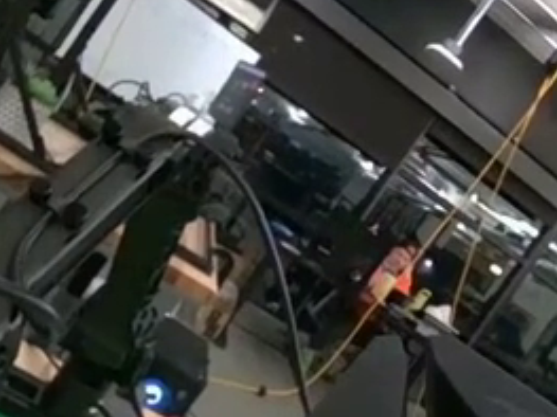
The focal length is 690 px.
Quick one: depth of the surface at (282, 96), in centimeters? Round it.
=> About 442 centimeters from the camera.
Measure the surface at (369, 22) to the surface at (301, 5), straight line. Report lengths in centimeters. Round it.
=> Around 43 centimeters.
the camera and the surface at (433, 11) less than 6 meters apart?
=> Yes.
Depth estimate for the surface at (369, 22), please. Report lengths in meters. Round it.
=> It's about 4.34 meters away.
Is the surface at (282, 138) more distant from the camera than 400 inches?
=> No.
